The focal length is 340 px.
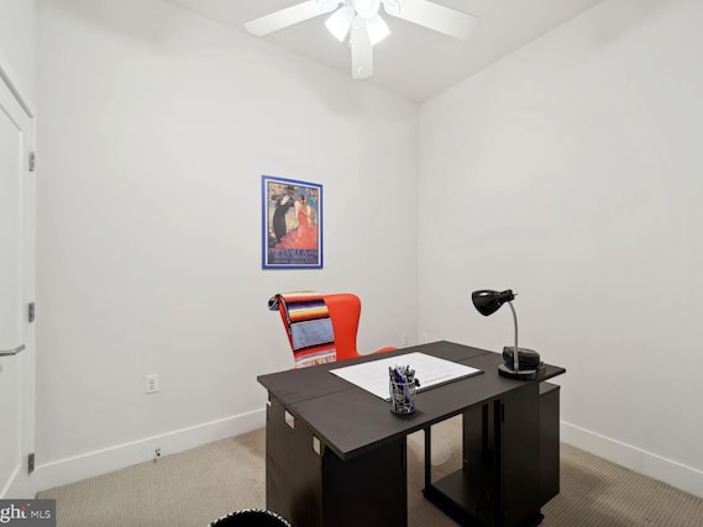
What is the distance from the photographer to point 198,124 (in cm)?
247

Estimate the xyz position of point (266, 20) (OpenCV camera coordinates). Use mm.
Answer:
(-456, -1319, 1844)

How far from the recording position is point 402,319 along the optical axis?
357 cm

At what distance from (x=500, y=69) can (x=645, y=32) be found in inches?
40.3

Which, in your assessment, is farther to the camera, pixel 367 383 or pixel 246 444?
pixel 246 444

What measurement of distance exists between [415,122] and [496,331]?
93.0 inches

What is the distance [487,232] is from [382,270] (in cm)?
107

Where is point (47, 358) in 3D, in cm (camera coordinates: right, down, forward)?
(-173, 54, 201)

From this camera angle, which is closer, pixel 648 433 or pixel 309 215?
pixel 648 433

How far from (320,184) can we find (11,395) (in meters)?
2.31

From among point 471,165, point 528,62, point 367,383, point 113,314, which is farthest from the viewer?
point 471,165

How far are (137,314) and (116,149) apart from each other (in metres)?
1.06

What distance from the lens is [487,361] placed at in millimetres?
1795

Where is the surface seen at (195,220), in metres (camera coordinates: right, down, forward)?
(-1.11, -0.31, 2.46)

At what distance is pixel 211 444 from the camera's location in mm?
2444

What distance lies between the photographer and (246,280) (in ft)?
8.74

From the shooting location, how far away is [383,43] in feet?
8.92

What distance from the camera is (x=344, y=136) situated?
125 inches

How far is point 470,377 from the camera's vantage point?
154 centimetres

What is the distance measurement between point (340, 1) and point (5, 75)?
1.54 metres

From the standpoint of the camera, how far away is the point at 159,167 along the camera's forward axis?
2.34 meters

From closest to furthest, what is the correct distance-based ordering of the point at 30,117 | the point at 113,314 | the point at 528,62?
the point at 30,117
the point at 113,314
the point at 528,62
